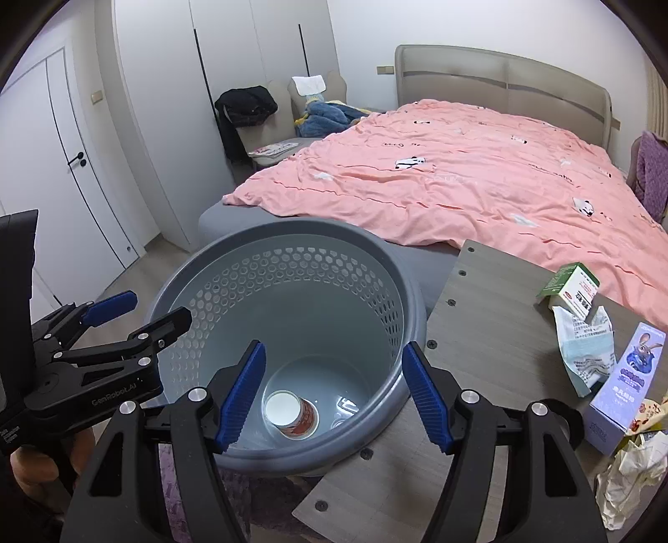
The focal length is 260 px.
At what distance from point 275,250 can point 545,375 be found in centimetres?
31.7

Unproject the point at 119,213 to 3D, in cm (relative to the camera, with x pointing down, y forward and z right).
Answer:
(-49.9, 136.5, -160.8)

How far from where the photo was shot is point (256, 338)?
367mm

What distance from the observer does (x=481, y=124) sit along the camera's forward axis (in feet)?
3.73

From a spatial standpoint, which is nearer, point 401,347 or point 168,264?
point 401,347

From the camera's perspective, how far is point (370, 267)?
10.42 inches

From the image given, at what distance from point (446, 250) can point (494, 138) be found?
3.004 feet

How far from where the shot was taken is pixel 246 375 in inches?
3.59

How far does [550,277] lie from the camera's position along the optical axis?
207mm

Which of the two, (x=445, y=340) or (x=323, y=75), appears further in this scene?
(x=323, y=75)

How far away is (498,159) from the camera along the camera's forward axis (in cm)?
66.5

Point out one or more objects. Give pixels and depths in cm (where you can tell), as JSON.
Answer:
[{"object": "grey wooden table", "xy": [493, 318], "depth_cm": 19.2}, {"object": "green-and-white box", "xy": [571, 289]}, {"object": "torn paper packet", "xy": [587, 349]}, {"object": "grey perforated trash basket", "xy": [418, 293], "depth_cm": 19.4}, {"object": "lilac carton", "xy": [626, 386]}, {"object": "red-and-white paper cup", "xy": [292, 414], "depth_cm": 30.2}]

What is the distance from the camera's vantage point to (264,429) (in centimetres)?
35.5

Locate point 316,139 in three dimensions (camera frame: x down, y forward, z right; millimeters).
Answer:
(-805, 1316, -106)

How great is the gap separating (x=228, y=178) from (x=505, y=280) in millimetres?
1739

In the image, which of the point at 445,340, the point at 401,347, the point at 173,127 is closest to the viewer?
the point at 401,347

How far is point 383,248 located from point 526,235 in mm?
376

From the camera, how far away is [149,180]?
1211mm
